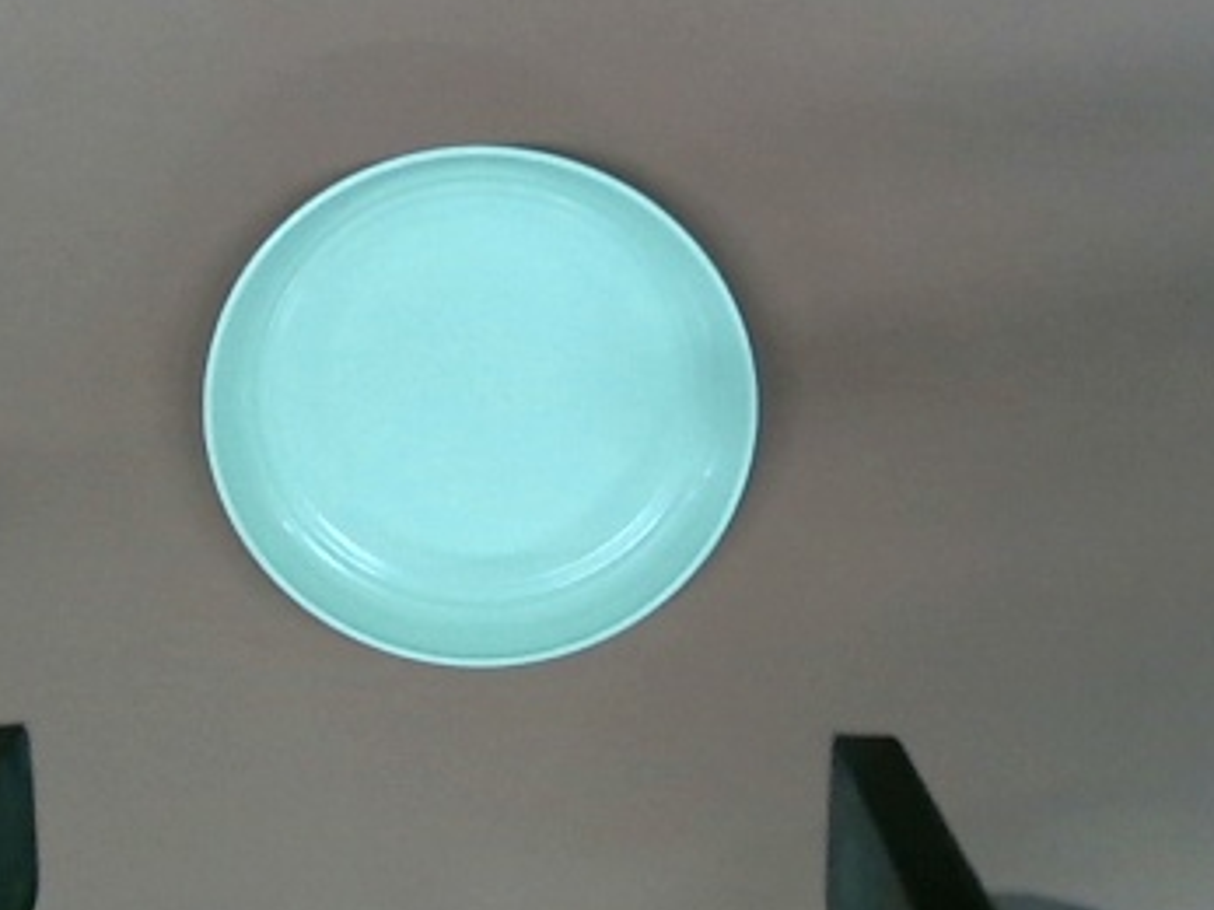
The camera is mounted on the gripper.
- the empty green plate at pixel (481, 400) measured width: 19.9 cm
- the empty green plate at pixel (481, 400) observed depth: 50.6 cm
